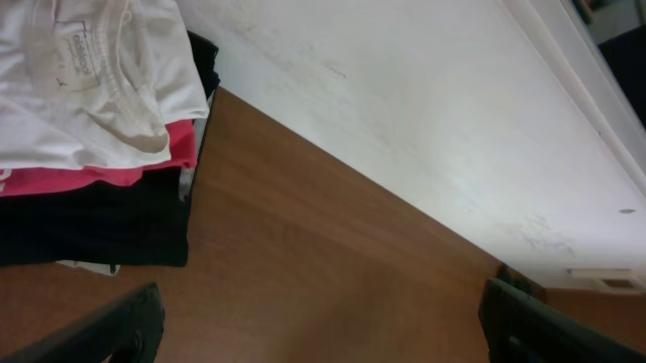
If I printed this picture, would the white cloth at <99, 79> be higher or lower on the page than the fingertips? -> In the picture, the white cloth at <99, 79> appears higher than the fingertips.
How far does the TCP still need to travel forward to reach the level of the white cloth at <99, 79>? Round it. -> 22cm in the pointing direction.
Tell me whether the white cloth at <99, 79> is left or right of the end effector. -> Going by the photo, left.
